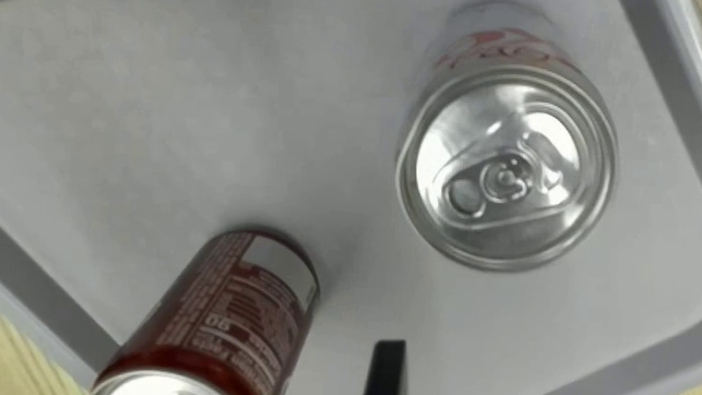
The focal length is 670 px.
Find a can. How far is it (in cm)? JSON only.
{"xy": [508, 144], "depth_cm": 16.1}
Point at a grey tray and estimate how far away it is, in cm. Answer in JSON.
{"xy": [94, 121], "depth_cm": 26.7}
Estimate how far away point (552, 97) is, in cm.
15.7
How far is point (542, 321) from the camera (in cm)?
30.8
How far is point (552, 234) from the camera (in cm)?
17.4
